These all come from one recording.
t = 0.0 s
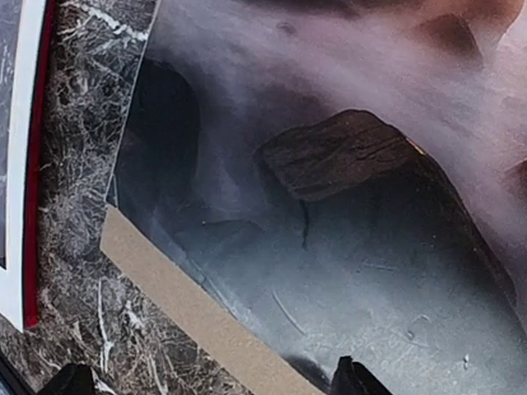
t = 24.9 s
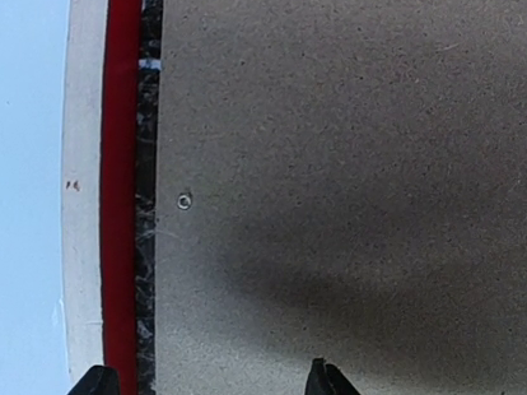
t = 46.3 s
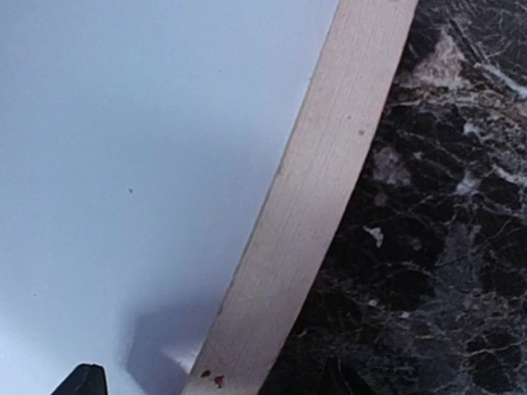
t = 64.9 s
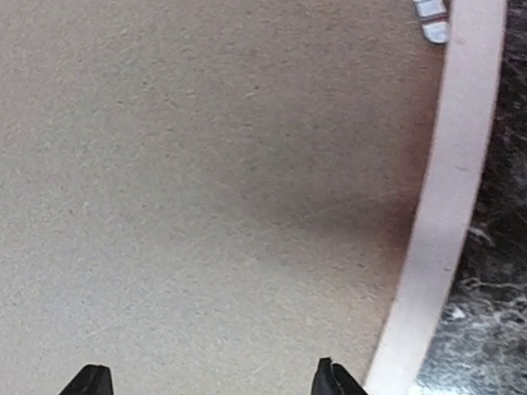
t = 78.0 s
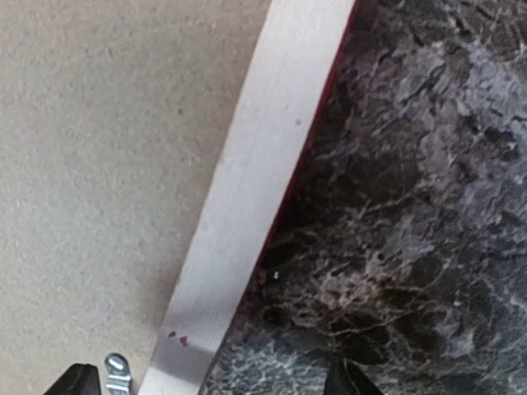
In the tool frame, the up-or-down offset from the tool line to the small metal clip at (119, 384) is 29 mm down.
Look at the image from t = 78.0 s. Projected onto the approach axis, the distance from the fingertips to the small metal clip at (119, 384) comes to 20 mm.
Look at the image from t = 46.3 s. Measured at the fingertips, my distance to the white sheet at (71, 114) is 81 mm.
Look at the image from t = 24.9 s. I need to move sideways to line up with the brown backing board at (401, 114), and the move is 51 mm right.
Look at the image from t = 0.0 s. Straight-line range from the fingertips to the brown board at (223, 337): 103 mm.
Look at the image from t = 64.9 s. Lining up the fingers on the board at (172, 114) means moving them 15 mm left and 37 mm up.
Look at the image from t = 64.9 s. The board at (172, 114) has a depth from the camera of 155 mm.
